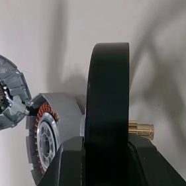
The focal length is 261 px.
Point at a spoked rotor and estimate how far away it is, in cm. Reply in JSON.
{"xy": [107, 148], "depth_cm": 8.6}
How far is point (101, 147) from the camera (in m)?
0.086
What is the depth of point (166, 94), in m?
0.139
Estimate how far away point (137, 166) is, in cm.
7.5
